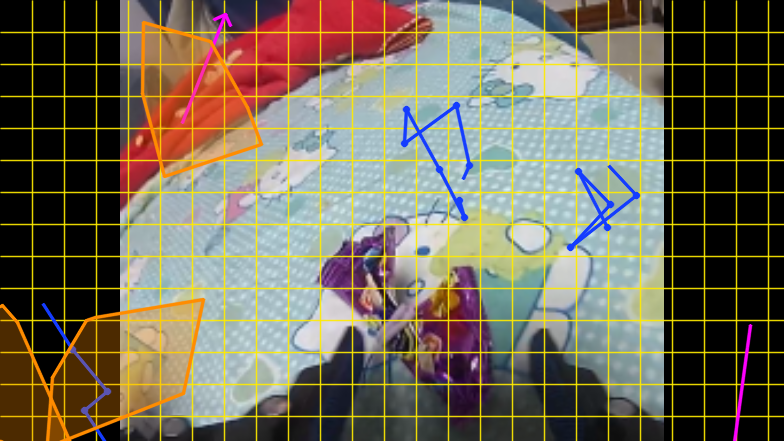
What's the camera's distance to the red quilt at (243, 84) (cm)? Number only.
42.7
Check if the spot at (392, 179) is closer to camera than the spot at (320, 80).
yes
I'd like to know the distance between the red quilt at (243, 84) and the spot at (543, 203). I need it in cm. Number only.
41.8
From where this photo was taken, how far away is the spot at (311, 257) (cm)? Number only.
19.9
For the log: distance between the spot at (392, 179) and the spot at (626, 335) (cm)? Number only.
15.2
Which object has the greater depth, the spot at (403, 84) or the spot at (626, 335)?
spot at (403, 84)
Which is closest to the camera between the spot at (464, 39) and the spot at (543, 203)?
spot at (543, 203)
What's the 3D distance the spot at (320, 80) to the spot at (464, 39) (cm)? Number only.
18.0
